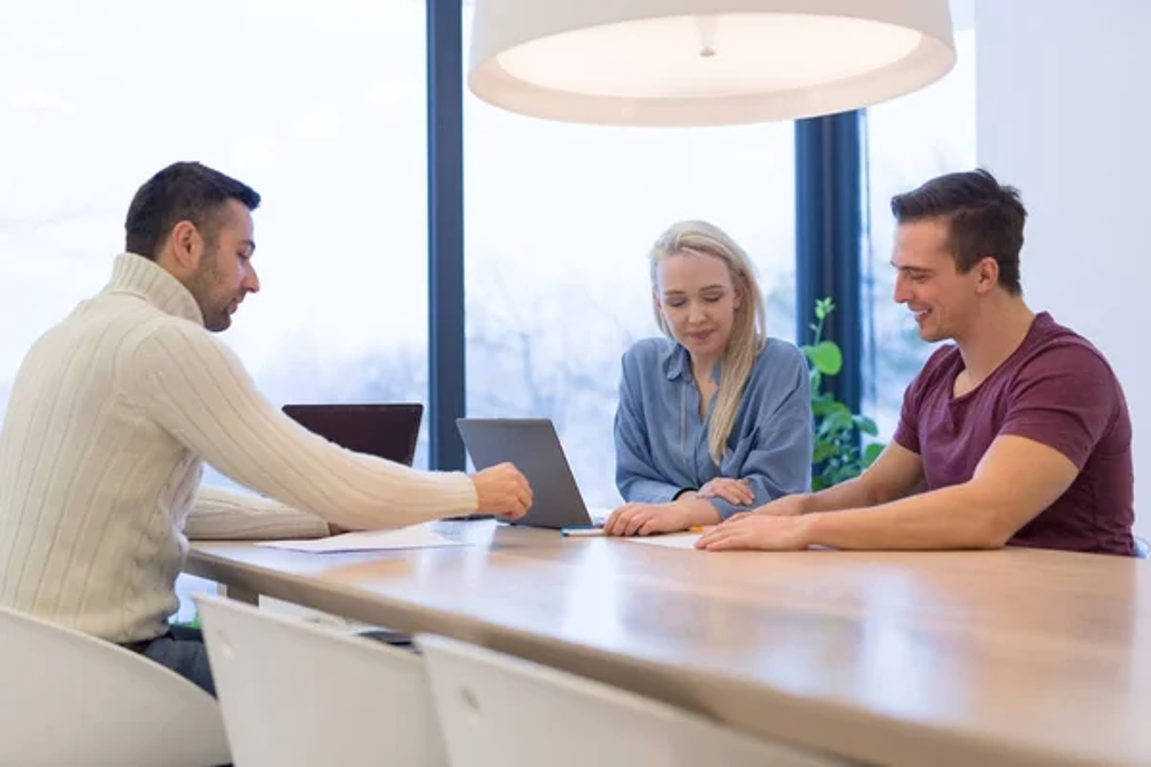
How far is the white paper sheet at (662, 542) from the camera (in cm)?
224.8
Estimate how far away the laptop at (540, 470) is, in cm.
252.1
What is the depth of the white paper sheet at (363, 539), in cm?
225.8
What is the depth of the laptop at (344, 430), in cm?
272.7
